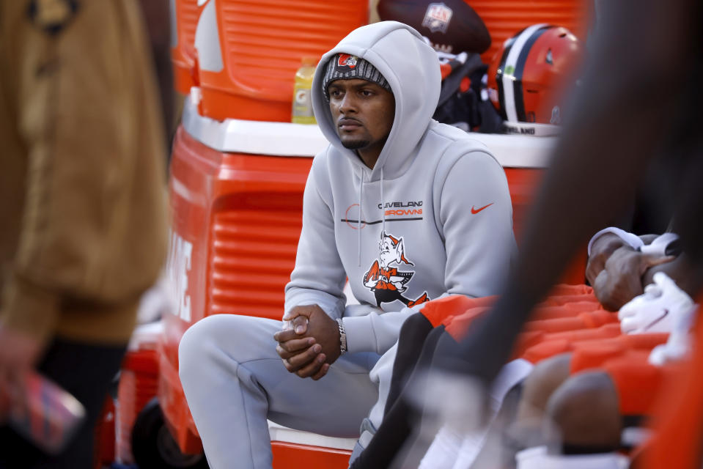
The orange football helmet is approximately 0.23 meters in width.
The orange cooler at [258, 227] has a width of 1.12 meters.
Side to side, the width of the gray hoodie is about 0.52 meters.
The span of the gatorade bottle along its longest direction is 0.20 meters.
